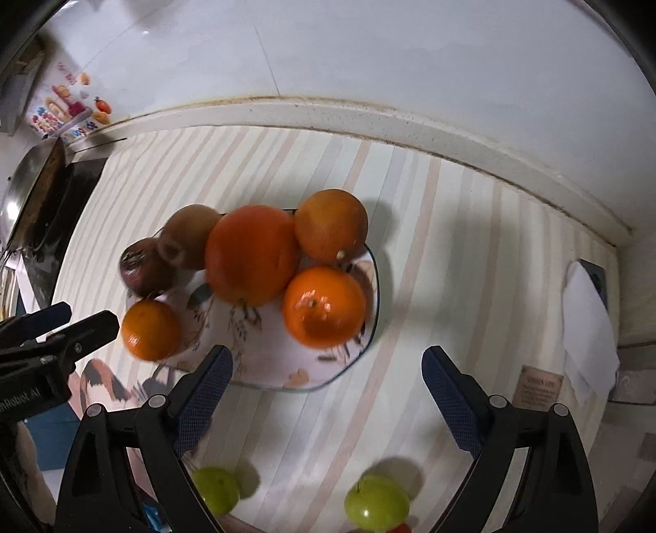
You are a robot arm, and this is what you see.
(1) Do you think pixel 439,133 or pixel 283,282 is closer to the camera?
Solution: Pixel 283,282.
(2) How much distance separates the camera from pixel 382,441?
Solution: The depth is 7.3 inches.
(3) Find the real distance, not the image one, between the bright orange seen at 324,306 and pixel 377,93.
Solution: Looks like 8.9 inches.
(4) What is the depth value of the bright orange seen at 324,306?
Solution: Roughly 6.6 inches from the viewpoint.
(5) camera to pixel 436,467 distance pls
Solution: It's roughly 6.7 inches from the lens.
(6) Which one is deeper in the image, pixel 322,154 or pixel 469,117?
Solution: Pixel 322,154 is farther.
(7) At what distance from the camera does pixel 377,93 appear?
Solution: Depth: 8.4 inches.
